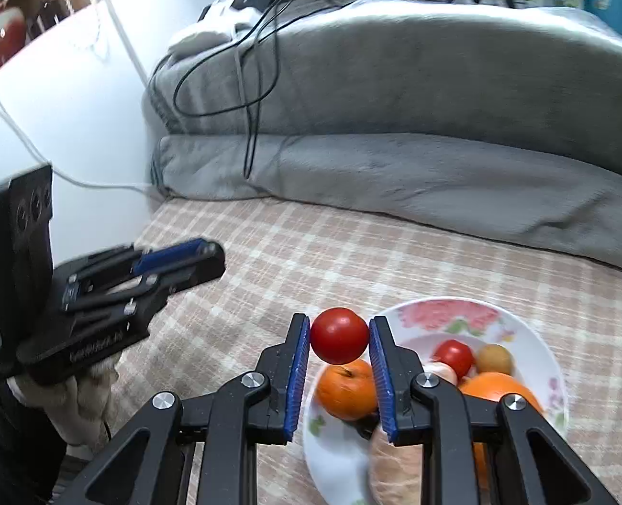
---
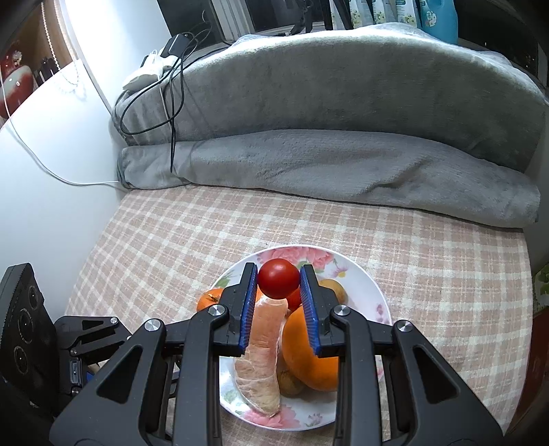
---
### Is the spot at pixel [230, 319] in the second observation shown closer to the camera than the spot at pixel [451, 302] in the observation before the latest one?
Yes.

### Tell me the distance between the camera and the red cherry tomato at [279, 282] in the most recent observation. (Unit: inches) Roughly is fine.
5 inches.

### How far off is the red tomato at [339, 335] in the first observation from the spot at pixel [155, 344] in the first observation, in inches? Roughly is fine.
10 inches.

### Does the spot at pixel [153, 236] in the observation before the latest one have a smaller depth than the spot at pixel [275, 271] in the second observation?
No.

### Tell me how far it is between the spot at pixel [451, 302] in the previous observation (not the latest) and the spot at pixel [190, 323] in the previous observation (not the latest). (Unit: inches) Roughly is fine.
10 inches.

